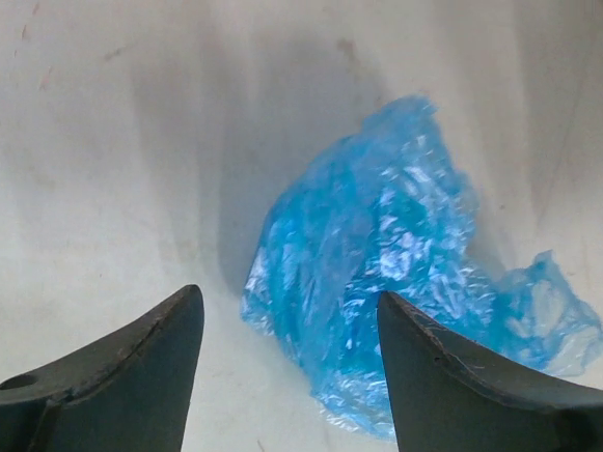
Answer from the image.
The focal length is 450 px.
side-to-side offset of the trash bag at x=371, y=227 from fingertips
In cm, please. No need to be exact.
Close to 4 centimeters right.

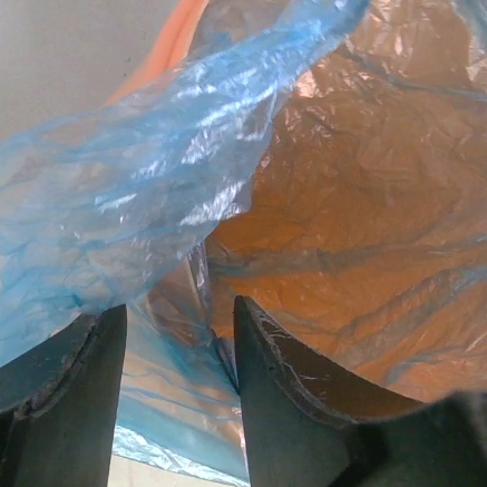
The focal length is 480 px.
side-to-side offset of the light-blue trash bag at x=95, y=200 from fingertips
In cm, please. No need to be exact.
Close to 2 centimeters left.

